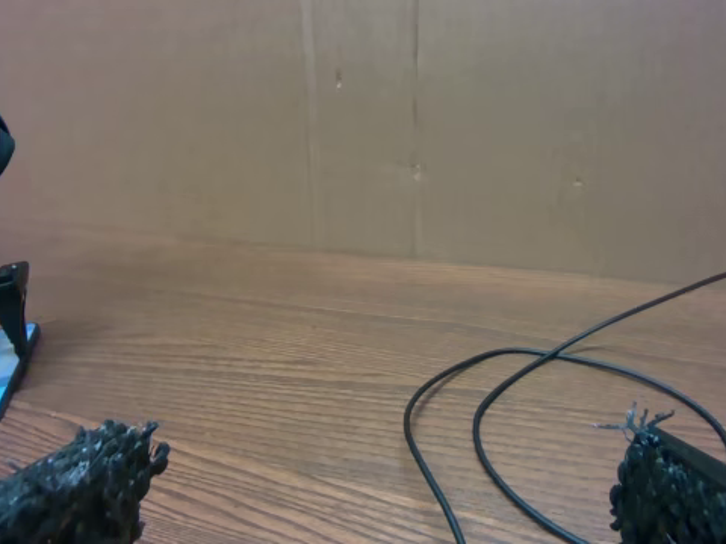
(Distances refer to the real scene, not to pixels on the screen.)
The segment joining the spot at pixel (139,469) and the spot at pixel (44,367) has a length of 475 mm.
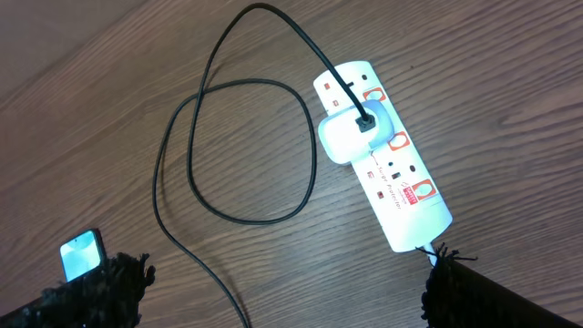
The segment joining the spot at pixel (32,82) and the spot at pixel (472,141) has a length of 683 mm.
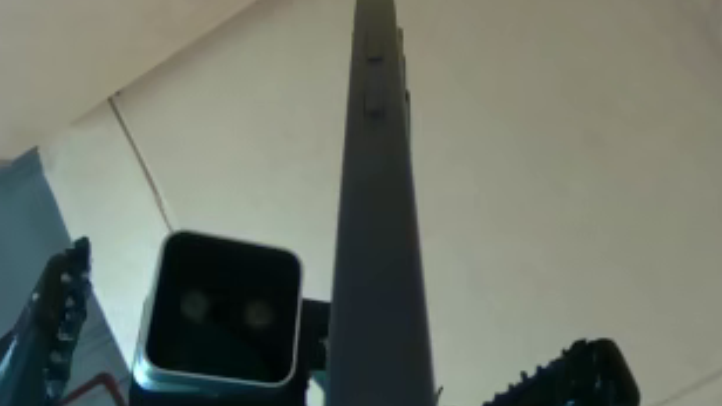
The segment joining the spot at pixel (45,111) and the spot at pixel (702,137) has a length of 714 mm.
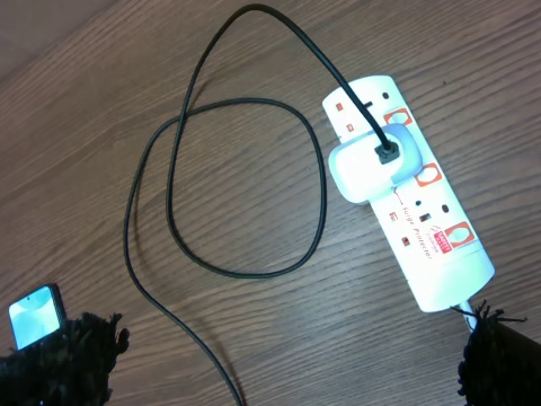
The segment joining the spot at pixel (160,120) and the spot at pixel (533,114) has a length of 370 mm.
